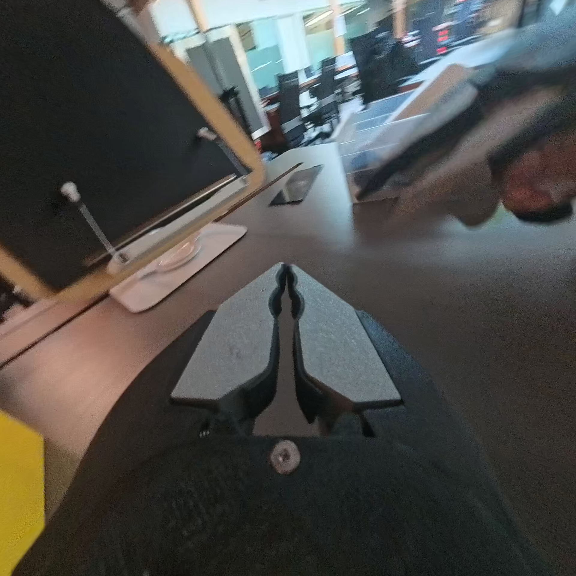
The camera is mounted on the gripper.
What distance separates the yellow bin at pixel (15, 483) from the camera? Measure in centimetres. I'd estimate 16.7 centimetres.
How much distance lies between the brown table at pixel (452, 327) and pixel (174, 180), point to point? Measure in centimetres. 34.1 centimetres
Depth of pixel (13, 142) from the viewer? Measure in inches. Close to 9.2 inches.
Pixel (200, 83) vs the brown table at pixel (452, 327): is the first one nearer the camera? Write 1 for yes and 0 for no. 0
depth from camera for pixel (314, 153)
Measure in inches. I'd say 28.1 inches.
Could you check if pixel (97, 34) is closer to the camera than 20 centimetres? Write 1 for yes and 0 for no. 0
